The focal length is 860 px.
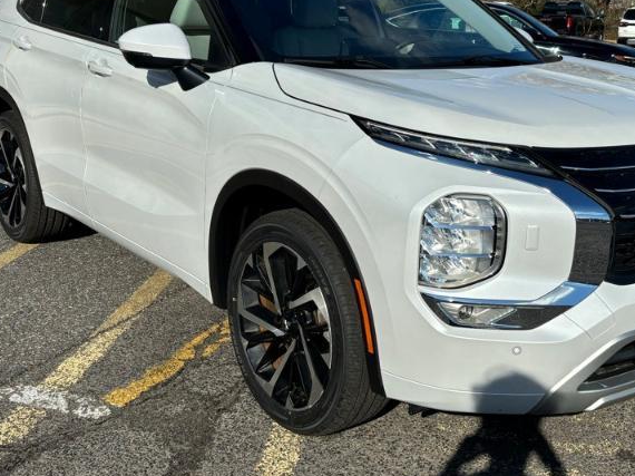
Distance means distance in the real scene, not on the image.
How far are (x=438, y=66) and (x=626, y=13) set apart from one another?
97.0 ft

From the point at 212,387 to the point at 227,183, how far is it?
0.93 metres

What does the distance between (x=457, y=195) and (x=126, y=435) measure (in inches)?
62.8

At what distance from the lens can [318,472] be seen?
300cm

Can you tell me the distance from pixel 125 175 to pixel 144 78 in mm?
480

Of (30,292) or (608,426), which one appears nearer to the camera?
(608,426)

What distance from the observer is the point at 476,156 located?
2.55 meters

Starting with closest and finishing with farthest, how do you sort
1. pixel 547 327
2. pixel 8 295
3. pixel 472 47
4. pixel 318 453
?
pixel 547 327 → pixel 318 453 → pixel 472 47 → pixel 8 295

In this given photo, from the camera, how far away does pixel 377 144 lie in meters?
2.65

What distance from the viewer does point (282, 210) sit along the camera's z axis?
3064 millimetres

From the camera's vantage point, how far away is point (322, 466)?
120 inches

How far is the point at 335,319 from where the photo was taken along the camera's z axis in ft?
9.24

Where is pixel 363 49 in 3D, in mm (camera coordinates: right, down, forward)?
(194, -788, 3579)

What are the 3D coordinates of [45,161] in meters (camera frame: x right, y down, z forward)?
(-1.47, -0.42, 4.83)

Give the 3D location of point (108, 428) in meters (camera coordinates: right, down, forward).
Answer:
(-0.77, 0.71, 3.34)

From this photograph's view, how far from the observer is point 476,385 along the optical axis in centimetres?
257

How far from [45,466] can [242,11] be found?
1.82 metres

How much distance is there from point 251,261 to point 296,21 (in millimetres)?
1030

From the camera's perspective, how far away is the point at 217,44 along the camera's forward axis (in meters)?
3.41

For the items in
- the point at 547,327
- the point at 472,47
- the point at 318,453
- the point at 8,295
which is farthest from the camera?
the point at 8,295

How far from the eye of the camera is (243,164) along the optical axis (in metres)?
3.12

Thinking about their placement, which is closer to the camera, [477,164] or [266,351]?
[477,164]
